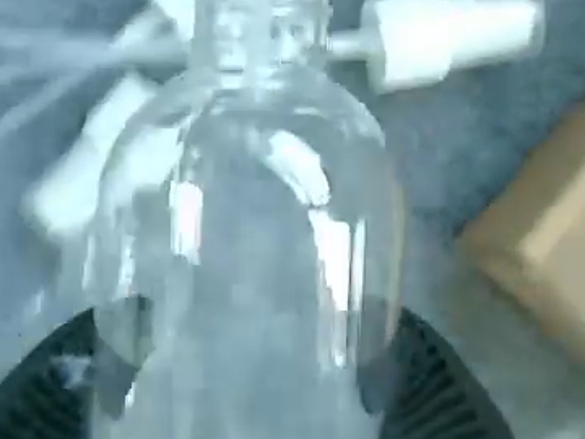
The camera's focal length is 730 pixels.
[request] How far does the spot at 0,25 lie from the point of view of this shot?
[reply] The depth is 7 inches.
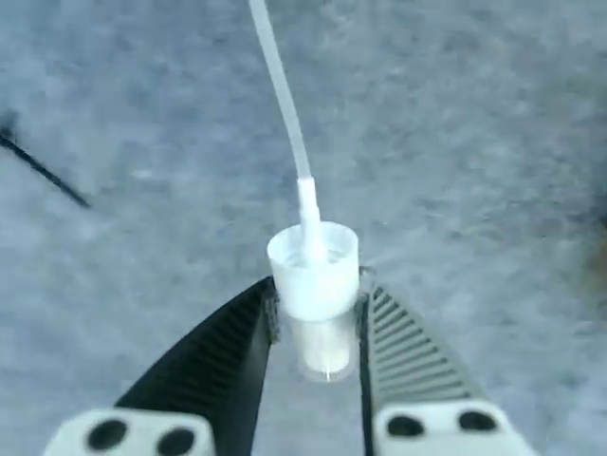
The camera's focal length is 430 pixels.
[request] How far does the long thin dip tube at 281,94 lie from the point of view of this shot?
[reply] The depth is 5 inches.
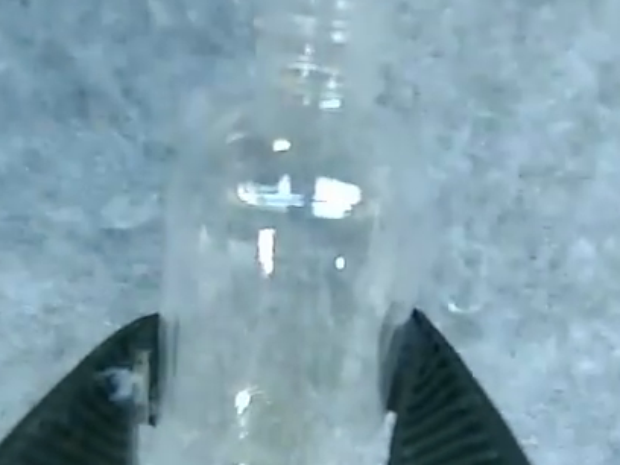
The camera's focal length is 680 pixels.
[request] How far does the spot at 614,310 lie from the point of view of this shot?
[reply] The depth is 5 inches.
